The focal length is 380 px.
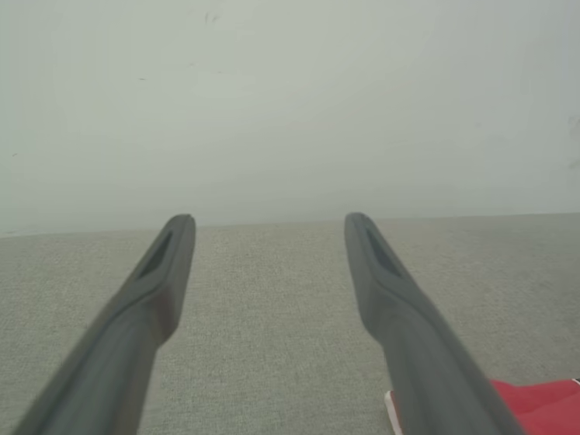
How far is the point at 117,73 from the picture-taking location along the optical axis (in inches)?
21.88

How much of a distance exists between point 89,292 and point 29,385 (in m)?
0.104

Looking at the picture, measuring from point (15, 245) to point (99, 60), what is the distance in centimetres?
28.9

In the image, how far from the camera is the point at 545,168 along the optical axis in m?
0.785

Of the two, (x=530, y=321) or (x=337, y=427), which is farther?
(x=530, y=321)

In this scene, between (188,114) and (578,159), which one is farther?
(578,159)

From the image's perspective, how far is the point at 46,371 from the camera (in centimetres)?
26.9

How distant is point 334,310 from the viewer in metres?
0.340

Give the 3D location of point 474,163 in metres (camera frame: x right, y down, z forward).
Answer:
(0.363, -0.108, 0.744)

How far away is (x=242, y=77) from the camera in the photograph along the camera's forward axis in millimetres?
590

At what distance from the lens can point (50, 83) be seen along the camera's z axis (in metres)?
0.546

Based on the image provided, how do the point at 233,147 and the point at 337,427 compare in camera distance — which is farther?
the point at 233,147

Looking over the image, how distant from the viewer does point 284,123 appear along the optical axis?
0.637m

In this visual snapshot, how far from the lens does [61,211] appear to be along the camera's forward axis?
64.1cm

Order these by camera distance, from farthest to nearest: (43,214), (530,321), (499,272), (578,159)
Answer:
1. (578,159)
2. (43,214)
3. (499,272)
4. (530,321)

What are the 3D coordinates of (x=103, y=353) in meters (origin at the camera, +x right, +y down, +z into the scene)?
(-0.032, 0.023, 0.065)

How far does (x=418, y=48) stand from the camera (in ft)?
2.040

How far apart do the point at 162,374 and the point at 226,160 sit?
42.9cm

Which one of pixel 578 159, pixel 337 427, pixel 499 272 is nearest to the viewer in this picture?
pixel 337 427

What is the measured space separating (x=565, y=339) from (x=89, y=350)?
378mm

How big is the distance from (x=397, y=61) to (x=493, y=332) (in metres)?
0.469

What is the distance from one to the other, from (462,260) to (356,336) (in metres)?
0.186

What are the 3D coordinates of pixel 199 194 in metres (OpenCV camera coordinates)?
(-0.159, -0.043, 0.667)
